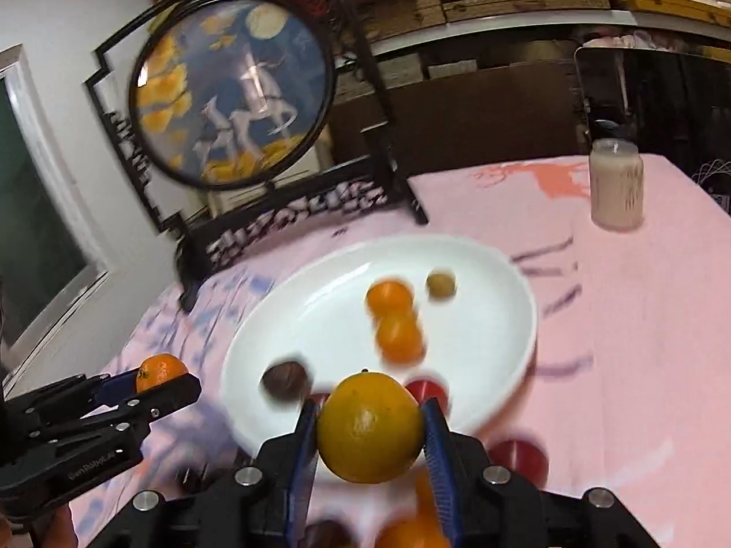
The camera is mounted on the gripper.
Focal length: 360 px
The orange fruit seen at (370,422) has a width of 3.4 cm.
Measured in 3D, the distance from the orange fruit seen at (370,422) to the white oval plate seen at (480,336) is 17.7 cm.
